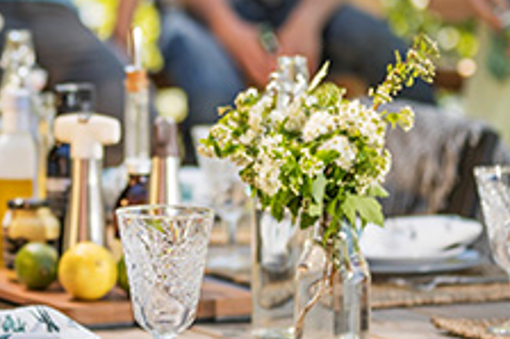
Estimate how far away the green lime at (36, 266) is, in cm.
221.3
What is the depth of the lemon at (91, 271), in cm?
213.1
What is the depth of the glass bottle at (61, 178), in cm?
231.8
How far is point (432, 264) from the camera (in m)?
2.361
